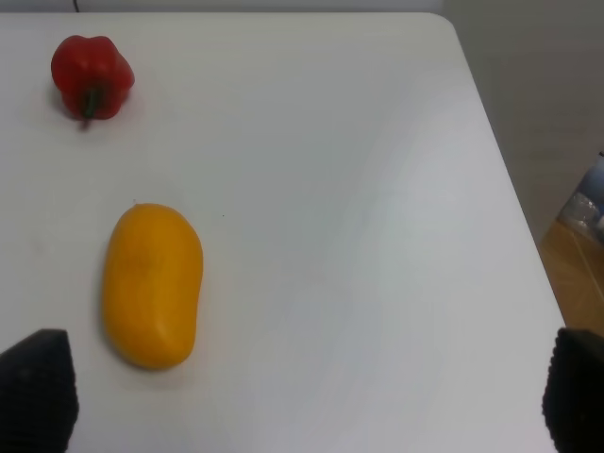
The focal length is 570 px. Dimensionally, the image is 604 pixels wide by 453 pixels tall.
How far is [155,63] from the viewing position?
23.21 inches

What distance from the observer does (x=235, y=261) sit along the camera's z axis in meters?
0.44

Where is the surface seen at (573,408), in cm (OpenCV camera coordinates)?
(5.4, 3.5, 11.3)

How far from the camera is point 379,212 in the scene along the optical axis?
0.47m

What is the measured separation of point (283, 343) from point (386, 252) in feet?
0.37

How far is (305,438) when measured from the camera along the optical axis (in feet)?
1.18

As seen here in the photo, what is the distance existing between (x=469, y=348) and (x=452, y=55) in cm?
34.1

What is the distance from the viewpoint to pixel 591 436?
4.21 inches

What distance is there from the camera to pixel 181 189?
0.48 metres

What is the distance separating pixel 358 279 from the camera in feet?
1.42

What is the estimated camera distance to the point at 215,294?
421mm

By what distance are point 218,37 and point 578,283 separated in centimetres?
115.3

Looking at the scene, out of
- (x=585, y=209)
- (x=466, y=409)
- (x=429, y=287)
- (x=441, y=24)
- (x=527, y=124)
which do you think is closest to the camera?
(x=466, y=409)

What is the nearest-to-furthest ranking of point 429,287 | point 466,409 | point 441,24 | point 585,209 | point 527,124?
point 466,409, point 429,287, point 441,24, point 527,124, point 585,209

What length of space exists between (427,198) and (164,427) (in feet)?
0.90

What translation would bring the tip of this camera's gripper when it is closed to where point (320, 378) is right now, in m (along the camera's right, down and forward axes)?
(0.009, 0.069, 0.263)

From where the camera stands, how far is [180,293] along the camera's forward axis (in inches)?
14.63

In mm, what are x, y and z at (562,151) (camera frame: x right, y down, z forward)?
(391, -117, 855)

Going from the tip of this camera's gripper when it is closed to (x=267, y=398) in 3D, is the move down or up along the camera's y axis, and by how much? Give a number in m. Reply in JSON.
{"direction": "down", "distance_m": 0.080}

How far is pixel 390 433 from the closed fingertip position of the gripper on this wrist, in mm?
265

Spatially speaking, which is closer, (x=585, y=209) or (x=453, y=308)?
(x=453, y=308)

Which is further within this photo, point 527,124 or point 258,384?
point 527,124

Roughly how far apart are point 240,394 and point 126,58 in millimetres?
383

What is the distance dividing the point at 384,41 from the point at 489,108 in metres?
0.24

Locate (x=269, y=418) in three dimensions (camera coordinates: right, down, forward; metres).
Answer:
(-0.019, 0.121, 0.366)

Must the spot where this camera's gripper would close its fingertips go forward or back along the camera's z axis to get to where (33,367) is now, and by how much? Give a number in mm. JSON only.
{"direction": "back", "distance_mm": 20}

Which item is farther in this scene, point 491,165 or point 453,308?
point 491,165
